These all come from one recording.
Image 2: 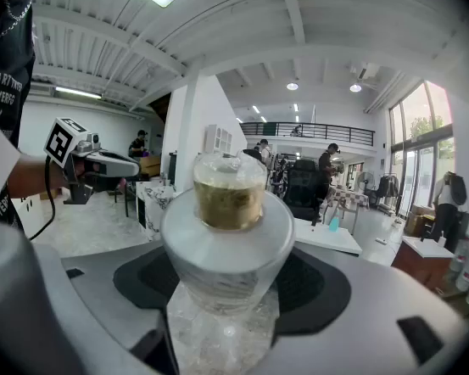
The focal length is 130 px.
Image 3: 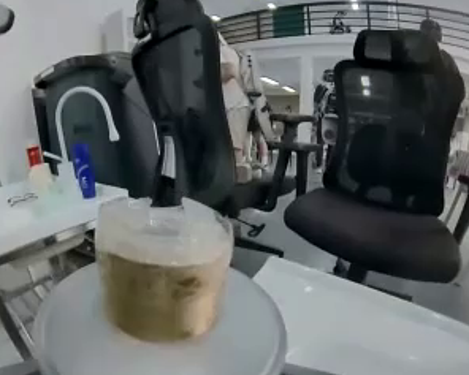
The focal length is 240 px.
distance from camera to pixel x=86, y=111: 1.0 m.
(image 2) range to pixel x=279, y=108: 6.8 m.
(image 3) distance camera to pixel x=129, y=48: 2.2 m.
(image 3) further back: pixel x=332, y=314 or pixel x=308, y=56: Pixel x=308, y=56.
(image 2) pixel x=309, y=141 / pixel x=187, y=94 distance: 6.5 m.
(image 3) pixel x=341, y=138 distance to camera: 1.1 m.
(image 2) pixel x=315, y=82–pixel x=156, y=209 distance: 8.4 m.
